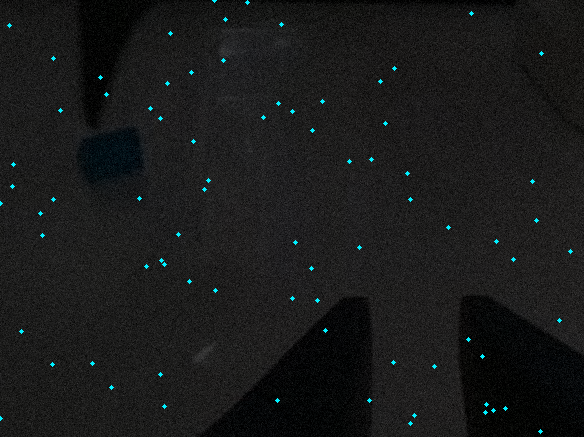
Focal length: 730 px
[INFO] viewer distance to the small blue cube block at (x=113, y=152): 15.8 inches
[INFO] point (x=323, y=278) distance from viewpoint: 13.8 inches
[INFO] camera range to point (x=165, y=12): 22.0 inches
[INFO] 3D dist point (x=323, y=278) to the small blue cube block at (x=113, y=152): 5.4 inches
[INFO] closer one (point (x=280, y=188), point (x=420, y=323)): point (x=420, y=323)
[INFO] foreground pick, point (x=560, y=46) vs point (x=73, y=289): point (x=73, y=289)
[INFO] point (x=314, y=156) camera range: 16.6 inches
